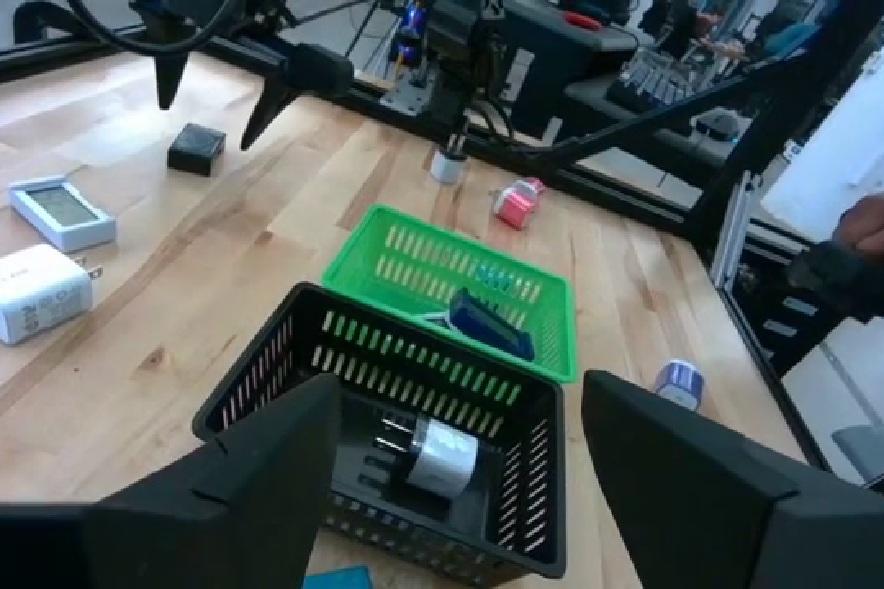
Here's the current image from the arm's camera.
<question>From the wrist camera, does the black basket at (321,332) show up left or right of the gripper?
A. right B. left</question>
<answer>B.</answer>
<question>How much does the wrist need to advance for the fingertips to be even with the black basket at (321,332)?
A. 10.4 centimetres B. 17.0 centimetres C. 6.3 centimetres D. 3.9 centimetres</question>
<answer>B.</answer>
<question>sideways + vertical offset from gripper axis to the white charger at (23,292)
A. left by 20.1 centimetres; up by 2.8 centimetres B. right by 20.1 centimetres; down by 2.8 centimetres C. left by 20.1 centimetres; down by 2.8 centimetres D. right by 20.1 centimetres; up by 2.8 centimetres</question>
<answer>C.</answer>
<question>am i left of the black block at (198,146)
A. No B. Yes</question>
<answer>A.</answer>
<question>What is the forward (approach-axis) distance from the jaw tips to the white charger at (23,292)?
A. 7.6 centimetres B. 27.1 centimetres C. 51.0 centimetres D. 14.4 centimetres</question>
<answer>D.</answer>
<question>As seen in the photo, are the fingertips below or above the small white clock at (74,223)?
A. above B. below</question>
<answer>B.</answer>
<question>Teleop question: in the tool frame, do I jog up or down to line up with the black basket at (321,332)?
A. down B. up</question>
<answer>A.</answer>
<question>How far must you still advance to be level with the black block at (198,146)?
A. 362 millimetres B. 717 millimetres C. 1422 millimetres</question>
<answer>A.</answer>
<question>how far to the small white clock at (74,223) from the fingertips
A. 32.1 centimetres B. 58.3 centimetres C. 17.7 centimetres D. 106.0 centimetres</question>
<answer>A.</answer>
